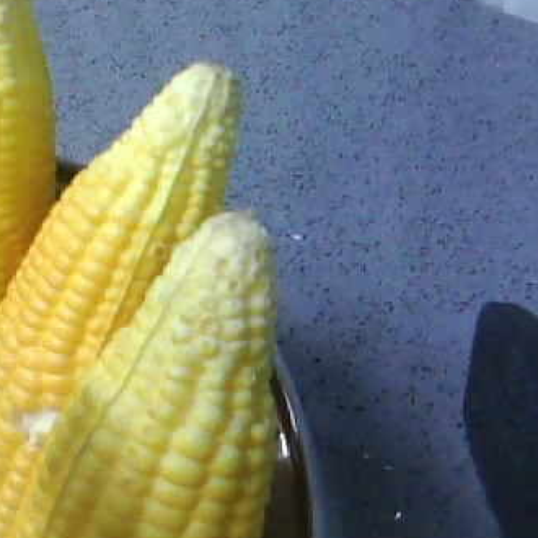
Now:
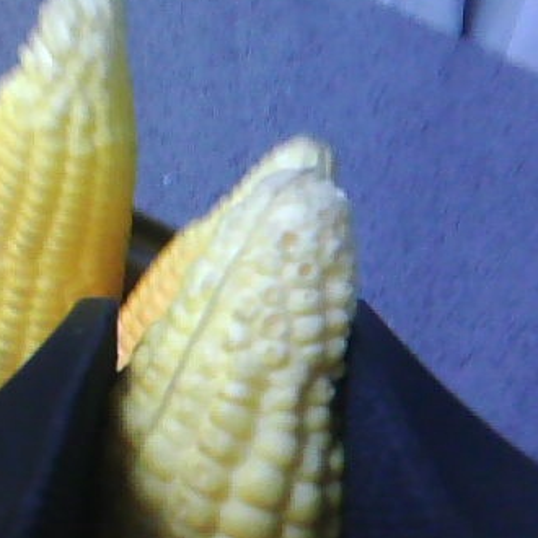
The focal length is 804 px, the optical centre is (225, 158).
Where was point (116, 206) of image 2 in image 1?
[28, 149]
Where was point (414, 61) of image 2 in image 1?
[409, 19]
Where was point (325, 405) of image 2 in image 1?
on the gripper
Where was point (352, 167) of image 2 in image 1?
[346, 124]
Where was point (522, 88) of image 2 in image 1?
[522, 36]
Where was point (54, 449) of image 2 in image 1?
on the gripper
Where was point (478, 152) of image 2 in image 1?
[476, 103]
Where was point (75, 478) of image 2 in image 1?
on the gripper
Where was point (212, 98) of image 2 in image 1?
hidden
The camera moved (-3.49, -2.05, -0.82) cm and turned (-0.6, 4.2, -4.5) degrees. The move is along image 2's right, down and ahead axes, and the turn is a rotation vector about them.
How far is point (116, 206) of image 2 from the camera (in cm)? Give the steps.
In image 1: (28, 149)
Lens distortion: small
With the camera's turn undone = (28, 149) rotated by (0.6, -4.2, 4.5) degrees = (-34, 122)
Shift in x = -34 - 116 = -150 px
Pixels from centre = -34 - 225 = -259 px
Depth = (focal length * move right - pixels from centre * move ahead) / shift = (804 * (-3.49) - (-259) * (-0.82)) / (-150) = (-2805.96 - 212.38) / (-150) = -3018.34 / (-150) = 20.1 cm
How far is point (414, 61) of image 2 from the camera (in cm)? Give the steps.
In image 1: (409, 19)
Lens distortion: small
With the camera's turn undone = (409, 19) rotated by (0.6, -4.2, 4.5) degrees = (359, 25)
Shift in x = 359 - 414 = -55 px
Pixels from centre = 359 - 225 = 134 px
Depth = (focal length * move right - pixels from centre * move ahead) / shift = (804 * (-3.49) - 134 * (-0.82)) / (-55) = (-2805.96 - (-109.88)) / (-55) = -2696.08 / (-55) = 49.0 cm
